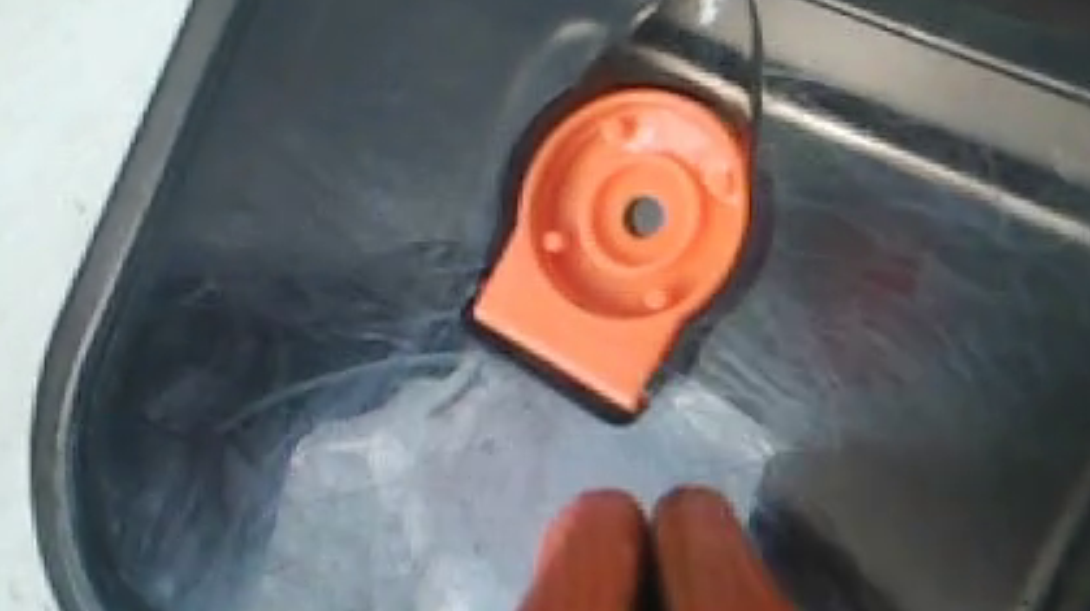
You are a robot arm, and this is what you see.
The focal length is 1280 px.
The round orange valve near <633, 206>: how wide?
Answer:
It's about 0.028 meters across.
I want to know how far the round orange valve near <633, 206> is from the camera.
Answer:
Around 0.157 meters.
